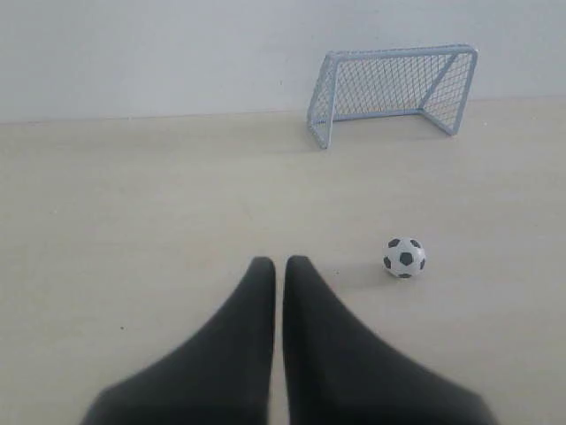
Camera-to-spot at pixel (542, 135) range?
Answer:
62.8 cm
The spot at pixel (504, 117) — depth?
Answer:
68.1 cm
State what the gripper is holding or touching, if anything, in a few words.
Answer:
nothing
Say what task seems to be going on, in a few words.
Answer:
probably moving the ball into the goal
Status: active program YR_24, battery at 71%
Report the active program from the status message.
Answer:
YR_24
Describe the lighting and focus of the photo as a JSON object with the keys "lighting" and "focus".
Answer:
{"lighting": "dim and even", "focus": "slightly soft, with the gripper fingers blurred"}
